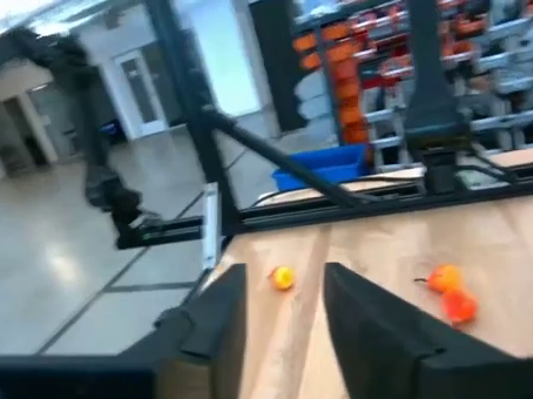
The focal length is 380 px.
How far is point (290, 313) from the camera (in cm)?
46.3
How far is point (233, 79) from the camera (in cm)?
519.6
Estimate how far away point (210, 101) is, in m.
0.630
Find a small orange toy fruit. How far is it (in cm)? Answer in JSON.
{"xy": [458, 301], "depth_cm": 37.0}
